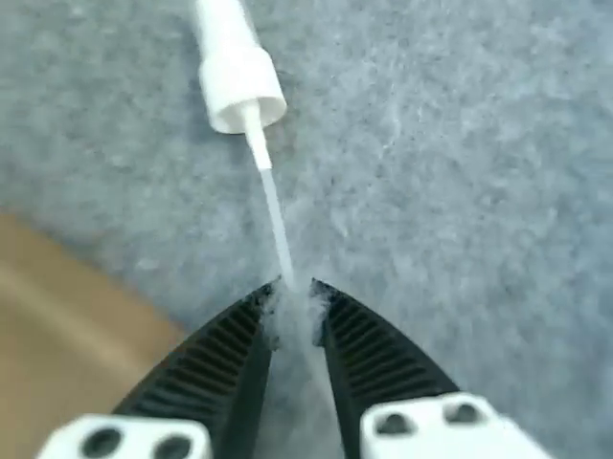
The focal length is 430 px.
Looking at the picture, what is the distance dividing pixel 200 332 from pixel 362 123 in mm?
79

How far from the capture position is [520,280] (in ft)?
0.431

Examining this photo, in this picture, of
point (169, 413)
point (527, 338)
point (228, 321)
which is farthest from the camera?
point (527, 338)

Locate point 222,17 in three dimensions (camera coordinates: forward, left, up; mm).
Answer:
(131, 25, 63)

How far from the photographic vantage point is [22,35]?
14.8 cm

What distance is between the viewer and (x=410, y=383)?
8.9cm

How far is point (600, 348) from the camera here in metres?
0.129

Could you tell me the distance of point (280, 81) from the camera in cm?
13.9

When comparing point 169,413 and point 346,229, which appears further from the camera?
point 346,229

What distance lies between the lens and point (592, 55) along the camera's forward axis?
0.421 ft

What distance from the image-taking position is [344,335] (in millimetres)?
108

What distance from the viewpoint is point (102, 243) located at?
0.482ft

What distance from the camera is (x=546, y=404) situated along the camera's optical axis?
0.131 meters

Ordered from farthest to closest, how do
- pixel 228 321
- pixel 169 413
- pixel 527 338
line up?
pixel 527 338 → pixel 228 321 → pixel 169 413

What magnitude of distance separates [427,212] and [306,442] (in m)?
0.083

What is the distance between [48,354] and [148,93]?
94mm

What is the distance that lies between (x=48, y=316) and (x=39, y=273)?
0.052 ft

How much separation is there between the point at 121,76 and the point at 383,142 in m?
0.090

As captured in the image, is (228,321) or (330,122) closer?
(228,321)

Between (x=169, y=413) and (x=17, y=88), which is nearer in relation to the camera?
(x=169, y=413)

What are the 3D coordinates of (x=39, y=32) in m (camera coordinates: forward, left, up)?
(0.148, 0.091, 0.067)

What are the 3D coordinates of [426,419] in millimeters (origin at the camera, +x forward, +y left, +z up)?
(75, -21, -33)

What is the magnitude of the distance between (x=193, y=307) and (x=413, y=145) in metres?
0.088
